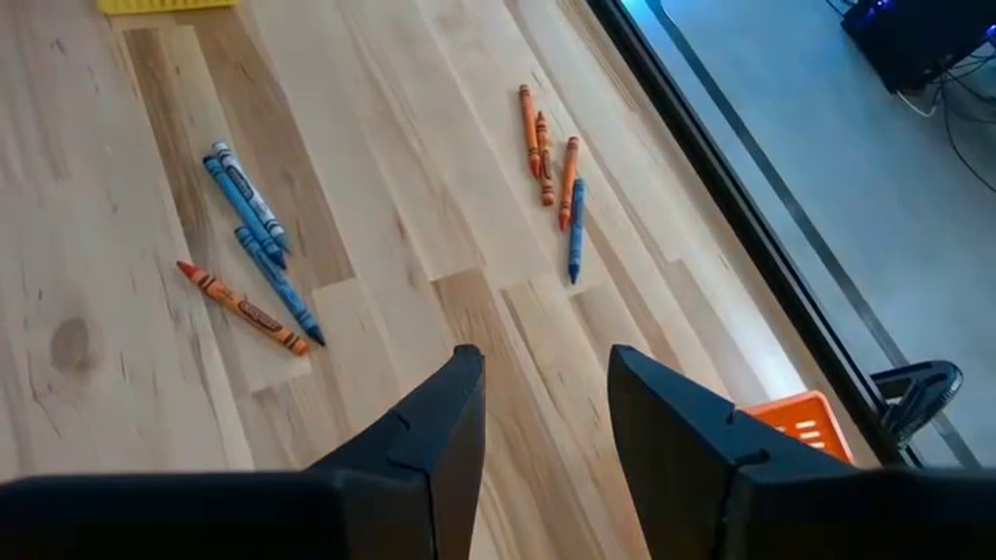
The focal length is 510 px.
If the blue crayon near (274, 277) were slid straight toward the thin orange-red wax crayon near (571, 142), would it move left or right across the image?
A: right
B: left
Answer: A
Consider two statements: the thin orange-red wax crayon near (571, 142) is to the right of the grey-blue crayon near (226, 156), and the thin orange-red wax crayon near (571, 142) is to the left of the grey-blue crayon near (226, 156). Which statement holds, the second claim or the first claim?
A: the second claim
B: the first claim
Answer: B
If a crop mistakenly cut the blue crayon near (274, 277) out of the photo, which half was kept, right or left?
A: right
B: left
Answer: A
